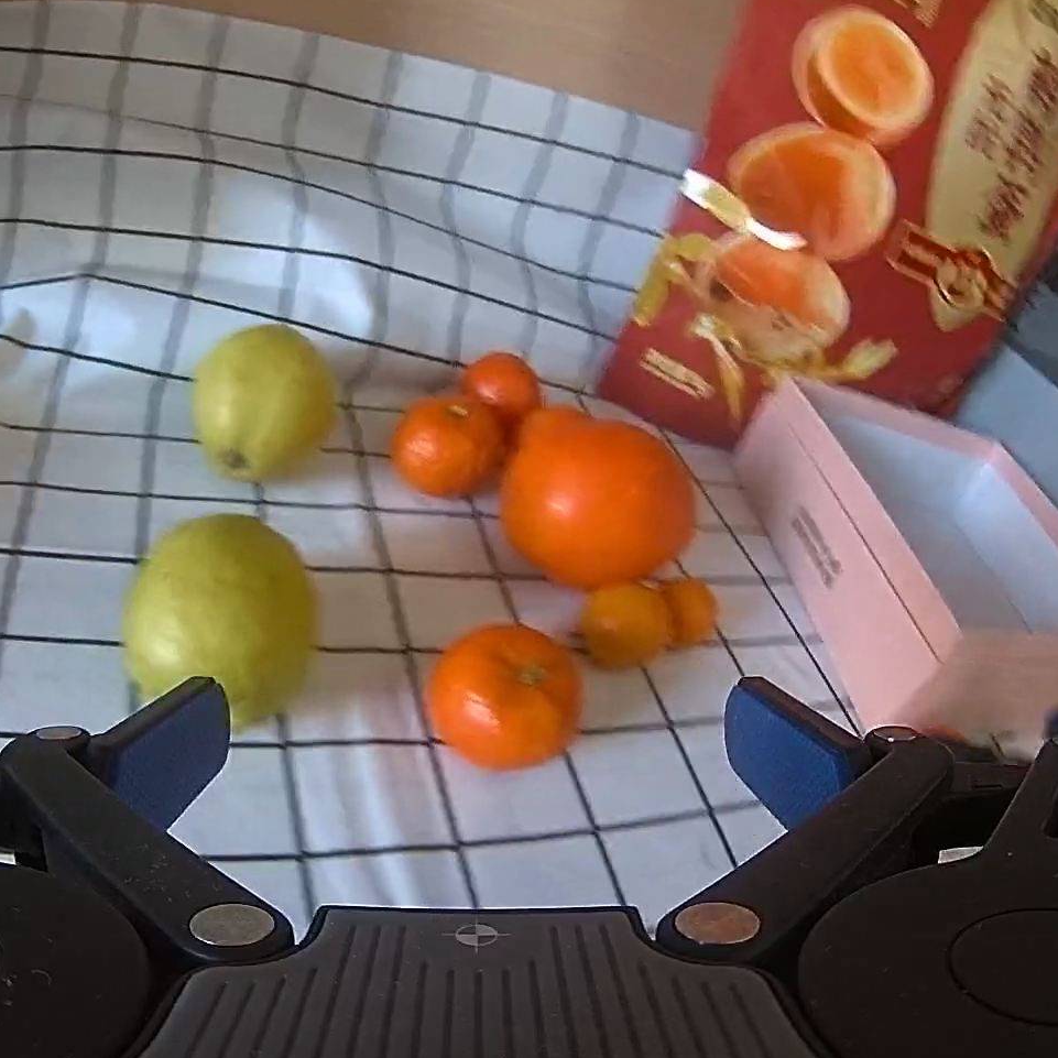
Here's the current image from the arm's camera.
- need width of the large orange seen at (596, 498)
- Just about 3.0 inches.
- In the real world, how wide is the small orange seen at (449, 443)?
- Best guess: 1.9 inches.
